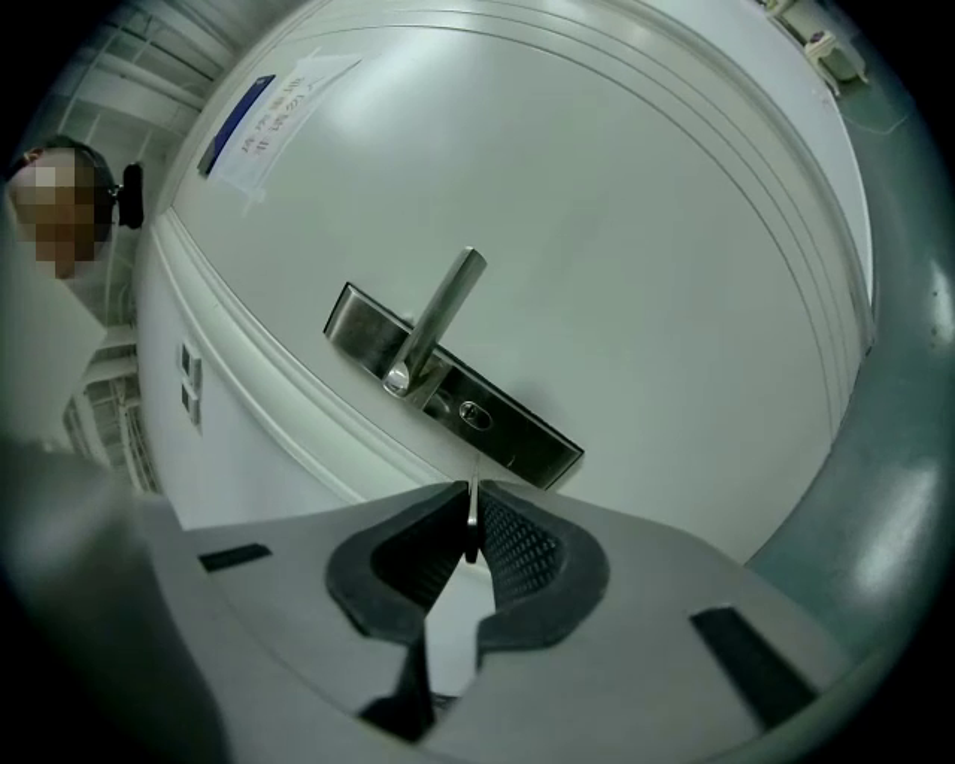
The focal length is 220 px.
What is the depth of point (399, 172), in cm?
19.6
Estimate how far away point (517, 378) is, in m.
0.231
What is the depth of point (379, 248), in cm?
21.7
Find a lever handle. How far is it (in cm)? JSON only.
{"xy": [443, 323], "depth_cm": 16.9}
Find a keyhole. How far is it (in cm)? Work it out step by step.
Position in the image: (475, 417)
Opposite edges: (460, 404), (489, 427)
Size in pixels = √((489 − 460)² + (427 − 404)²) = 37 px
Physical size ≈ 4.0 cm
Depth = focal length × physical size ÷ size in pixels = 220 × 4.0 ÷ 37 = 23.8 cm
